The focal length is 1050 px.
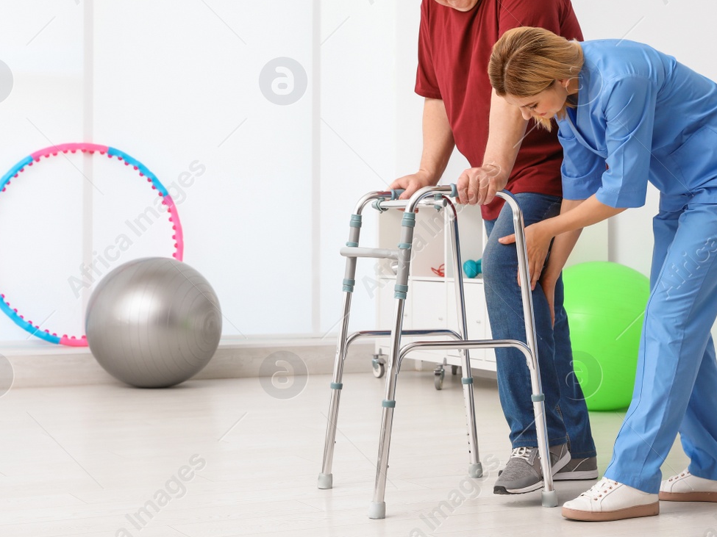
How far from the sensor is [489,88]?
2622mm

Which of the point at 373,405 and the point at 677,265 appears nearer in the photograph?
the point at 677,265

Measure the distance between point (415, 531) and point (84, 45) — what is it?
13.7 ft

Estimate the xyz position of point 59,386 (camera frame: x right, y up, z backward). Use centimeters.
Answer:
(-144, -57, -519)

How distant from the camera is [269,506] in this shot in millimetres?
2536

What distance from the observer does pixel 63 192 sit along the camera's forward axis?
564cm

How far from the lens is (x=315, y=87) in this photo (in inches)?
241

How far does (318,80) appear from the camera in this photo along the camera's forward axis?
20.1ft

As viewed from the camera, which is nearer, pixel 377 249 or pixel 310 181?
pixel 377 249

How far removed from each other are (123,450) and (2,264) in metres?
2.48

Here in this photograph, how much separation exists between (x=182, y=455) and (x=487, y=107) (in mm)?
1456

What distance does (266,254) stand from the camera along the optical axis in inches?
238

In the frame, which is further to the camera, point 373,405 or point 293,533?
point 373,405

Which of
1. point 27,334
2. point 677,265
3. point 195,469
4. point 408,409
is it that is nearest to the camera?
point 677,265

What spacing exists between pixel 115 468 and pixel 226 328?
2.91m

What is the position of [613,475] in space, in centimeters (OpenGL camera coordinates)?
(57, -46, -231)

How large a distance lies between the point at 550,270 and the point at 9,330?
377cm

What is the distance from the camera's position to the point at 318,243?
6.15m

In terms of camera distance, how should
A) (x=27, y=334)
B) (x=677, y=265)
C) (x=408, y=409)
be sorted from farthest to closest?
1. (x=27, y=334)
2. (x=408, y=409)
3. (x=677, y=265)

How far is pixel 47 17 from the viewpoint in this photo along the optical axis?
5628 mm

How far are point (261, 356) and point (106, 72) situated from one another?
5.73 ft

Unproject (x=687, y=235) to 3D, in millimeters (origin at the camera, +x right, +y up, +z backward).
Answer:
(720, 72, -2251)

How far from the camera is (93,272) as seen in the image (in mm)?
5678
